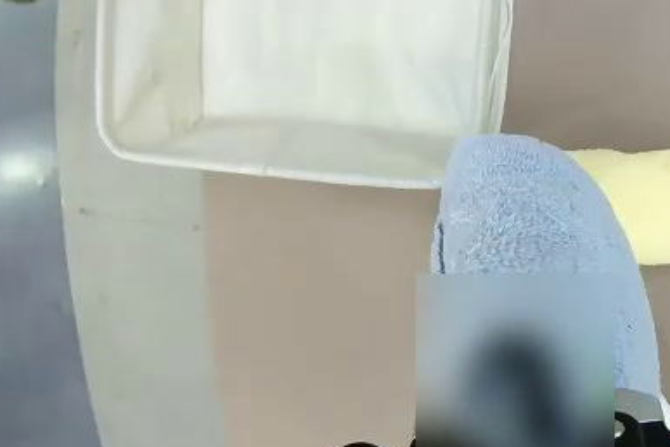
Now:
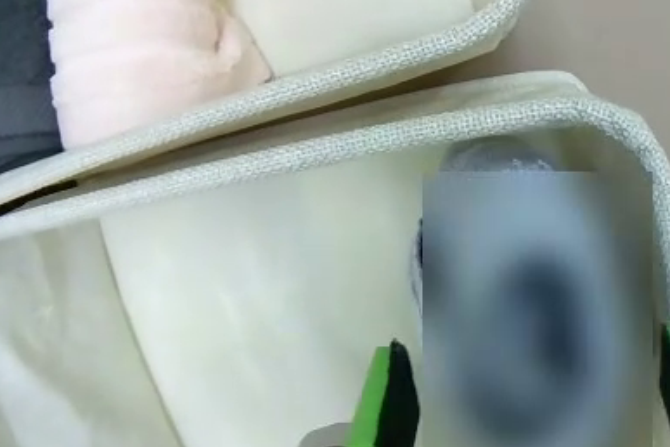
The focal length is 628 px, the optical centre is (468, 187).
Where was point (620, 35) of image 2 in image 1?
out of view
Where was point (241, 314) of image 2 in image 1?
out of view
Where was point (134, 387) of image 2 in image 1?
[194, 15]
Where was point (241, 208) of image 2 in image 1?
out of view
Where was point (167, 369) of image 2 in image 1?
[217, 17]
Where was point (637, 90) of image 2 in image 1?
out of view
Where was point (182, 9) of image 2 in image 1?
out of view
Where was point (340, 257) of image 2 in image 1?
out of view
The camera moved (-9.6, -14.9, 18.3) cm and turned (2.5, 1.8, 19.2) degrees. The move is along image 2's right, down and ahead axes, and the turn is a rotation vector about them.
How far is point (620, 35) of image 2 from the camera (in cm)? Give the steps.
In image 1: out of view, so can't triangulate
Depth ≈ 28.5 cm
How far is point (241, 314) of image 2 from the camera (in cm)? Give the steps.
In image 1: out of view, so can't triangulate
Depth ≈ 31.3 cm
